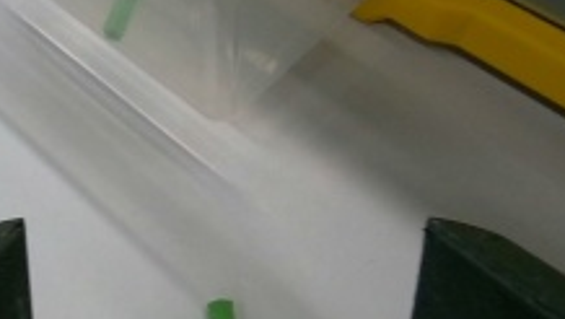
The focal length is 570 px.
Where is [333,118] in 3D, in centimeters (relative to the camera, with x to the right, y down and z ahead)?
(1.6, -1.3, 19.8)

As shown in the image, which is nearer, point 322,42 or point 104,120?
point 104,120

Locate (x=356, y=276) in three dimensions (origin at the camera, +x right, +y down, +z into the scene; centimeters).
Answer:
(2.1, 3.4, 16.8)

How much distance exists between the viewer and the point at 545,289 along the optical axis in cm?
7.9

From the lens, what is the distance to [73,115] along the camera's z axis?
188 mm

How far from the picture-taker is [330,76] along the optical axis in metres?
0.21

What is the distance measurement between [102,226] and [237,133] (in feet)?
0.18

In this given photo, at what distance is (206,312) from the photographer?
15.6 centimetres

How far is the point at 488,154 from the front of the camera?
19.6 cm

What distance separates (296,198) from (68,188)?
7.3 cm

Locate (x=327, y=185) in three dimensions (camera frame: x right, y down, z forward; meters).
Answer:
(0.013, 0.008, 0.183)

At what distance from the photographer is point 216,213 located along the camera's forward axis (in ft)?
0.57

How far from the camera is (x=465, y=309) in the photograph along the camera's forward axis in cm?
8.9

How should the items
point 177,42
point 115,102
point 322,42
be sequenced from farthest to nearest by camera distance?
1. point 322,42
2. point 115,102
3. point 177,42

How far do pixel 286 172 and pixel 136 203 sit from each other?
0.05 m

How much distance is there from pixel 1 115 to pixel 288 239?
0.11 meters

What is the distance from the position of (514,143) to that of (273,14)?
99mm

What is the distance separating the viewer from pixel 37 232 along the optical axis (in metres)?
0.16

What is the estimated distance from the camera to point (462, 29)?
0.20 m

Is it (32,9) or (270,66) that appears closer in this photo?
(270,66)

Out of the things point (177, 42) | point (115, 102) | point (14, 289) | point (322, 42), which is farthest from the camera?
point (322, 42)

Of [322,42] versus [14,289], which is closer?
[14,289]
